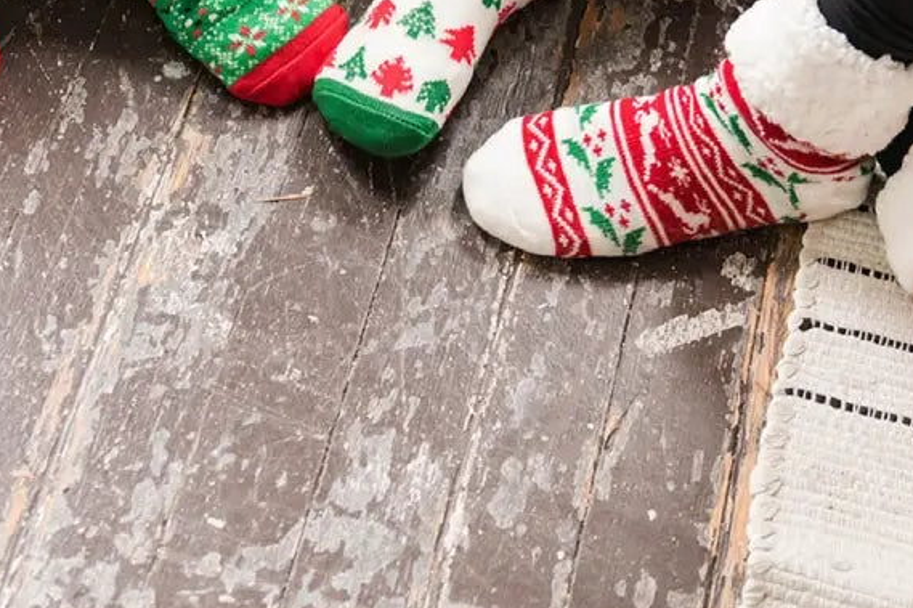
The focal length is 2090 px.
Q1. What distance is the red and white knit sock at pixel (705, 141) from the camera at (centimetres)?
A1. 124.1 centimetres.

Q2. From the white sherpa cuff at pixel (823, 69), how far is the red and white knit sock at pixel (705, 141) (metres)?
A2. 0.112 metres.

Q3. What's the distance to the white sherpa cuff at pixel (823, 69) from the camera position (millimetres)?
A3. 1154 millimetres.

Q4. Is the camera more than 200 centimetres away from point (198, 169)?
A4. Nope.

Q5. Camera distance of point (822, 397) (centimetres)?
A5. 123.5 centimetres.

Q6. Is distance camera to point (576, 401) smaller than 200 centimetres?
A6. Yep.

